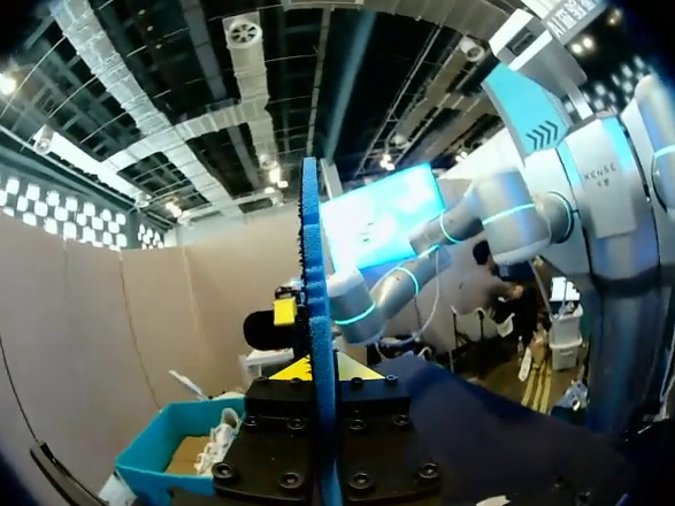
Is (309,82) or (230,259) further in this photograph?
(309,82)

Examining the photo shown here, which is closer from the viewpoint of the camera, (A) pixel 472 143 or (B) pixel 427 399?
(B) pixel 427 399

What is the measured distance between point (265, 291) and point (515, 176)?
7.677 ft

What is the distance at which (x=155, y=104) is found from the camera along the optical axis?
312.3cm

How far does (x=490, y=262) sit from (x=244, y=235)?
8.135ft

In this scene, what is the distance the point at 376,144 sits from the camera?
274.26 inches

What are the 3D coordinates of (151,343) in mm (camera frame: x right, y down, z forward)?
(-1818, 873, 1742)

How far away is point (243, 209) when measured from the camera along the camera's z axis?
7.382 meters

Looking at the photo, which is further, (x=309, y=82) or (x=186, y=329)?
(x=309, y=82)

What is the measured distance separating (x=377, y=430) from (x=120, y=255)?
261.2 cm

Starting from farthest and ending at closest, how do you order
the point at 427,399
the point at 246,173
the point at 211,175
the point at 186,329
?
1. the point at 246,173
2. the point at 211,175
3. the point at 186,329
4. the point at 427,399

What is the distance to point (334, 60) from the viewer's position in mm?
4154

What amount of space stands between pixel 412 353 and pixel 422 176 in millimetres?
1267

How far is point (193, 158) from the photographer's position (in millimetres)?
4797

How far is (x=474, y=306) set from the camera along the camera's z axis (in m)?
1.834

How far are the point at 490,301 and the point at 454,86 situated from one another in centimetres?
589.2

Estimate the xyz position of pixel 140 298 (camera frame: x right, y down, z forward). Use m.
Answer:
(-1.911, 0.427, 1.769)

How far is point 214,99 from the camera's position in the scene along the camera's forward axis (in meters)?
3.975

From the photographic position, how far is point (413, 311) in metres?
2.198

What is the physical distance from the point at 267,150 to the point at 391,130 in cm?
363.0

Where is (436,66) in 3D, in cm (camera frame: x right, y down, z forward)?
(242.4, -450.6, 420.4)

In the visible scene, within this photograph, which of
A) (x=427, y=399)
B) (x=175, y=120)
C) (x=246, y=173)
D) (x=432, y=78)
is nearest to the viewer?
(x=427, y=399)

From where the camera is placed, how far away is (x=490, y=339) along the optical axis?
1785 millimetres
